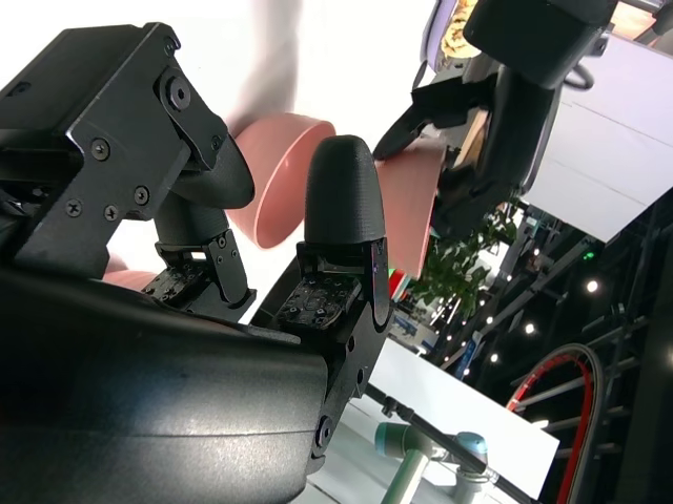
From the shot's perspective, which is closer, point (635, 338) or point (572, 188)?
point (572, 188)

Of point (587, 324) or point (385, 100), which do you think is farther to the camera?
point (587, 324)

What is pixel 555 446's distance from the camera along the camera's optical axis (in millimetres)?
1975

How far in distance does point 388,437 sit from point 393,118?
151.6 cm

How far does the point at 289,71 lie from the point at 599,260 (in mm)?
5458

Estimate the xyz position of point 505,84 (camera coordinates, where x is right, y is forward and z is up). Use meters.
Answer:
(0.109, 0.271, 0.112)

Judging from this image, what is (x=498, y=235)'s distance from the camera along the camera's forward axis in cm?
391.7

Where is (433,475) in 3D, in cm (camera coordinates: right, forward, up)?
(53.1, 232.2, -124.5)

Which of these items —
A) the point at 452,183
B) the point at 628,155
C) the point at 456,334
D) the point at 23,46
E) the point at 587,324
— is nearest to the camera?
the point at 23,46

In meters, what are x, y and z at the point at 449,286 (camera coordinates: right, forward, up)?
(1.014, 3.829, -0.288)

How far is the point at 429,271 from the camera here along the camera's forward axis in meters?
3.799

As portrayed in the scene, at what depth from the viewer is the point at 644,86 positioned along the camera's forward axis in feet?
5.732

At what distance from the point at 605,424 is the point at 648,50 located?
3.839 metres

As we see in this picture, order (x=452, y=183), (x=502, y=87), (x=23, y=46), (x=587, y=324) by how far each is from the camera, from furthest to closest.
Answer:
(x=587, y=324)
(x=452, y=183)
(x=502, y=87)
(x=23, y=46)

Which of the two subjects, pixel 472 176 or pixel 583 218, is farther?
pixel 583 218

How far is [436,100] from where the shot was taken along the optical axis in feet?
1.007

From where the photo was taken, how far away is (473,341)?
18.252 feet

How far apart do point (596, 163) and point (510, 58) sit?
228.3cm

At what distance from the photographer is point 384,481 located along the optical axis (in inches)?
84.22

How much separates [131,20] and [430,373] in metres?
2.134

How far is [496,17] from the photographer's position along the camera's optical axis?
211mm

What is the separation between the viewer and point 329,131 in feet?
1.195

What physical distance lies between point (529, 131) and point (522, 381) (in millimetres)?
5739
